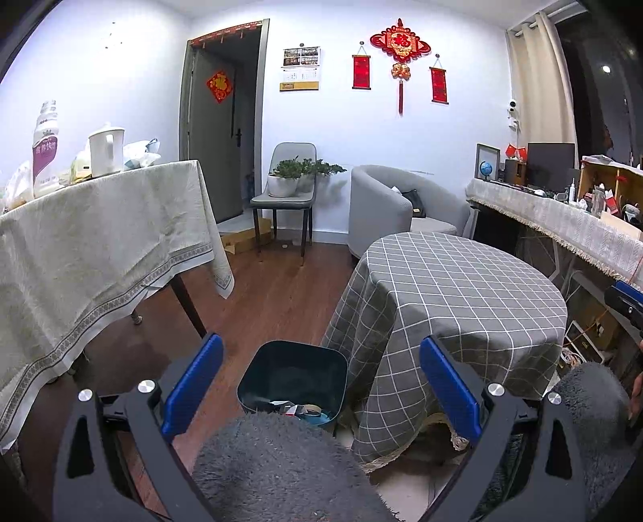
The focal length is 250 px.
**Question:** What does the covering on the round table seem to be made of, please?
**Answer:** It seems to be made of fabric.

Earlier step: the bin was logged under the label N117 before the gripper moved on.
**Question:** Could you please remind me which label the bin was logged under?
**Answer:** Label N117

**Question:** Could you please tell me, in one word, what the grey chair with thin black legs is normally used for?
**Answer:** Sitting

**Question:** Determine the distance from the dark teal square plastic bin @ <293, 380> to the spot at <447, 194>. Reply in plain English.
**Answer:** Somewhere around 1.500 meters.

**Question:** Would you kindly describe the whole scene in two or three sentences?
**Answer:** This is an indoor room with white walls, a reddish-brown wood-look floor and red hanging decorations on the wall. Several cloth-covered tables stand around the room, along with a grey armchair, a chair holding potted plants and an open bin on the floor. Black gripper parts with blue pads are visible at the lower edge of the view.

